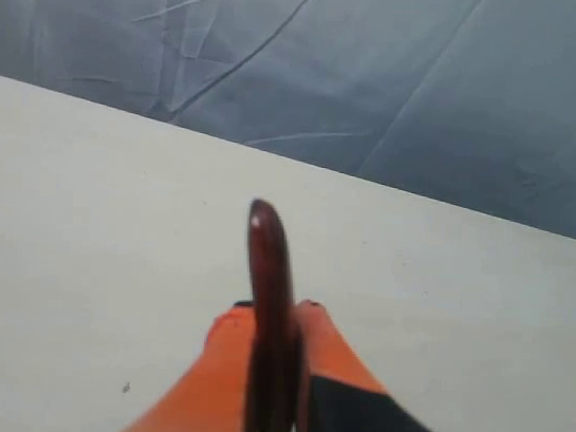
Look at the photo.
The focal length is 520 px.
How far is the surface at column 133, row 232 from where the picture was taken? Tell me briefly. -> Roughly 0.321 m from the viewpoint.
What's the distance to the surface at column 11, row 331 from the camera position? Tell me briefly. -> Roughly 0.244 m from the viewpoint.
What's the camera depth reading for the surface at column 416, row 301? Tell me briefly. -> The surface at column 416, row 301 sits about 0.412 m away.
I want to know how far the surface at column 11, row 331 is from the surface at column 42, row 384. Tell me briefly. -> They're about 0.031 m apart.
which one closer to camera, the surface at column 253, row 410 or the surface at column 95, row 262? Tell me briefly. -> The surface at column 253, row 410 is closer.
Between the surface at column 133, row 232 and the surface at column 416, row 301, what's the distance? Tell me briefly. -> Approximately 0.223 m.
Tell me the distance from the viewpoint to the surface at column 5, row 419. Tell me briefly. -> Around 0.218 m.
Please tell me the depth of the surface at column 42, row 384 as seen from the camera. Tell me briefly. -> Somewhere near 0.234 m.
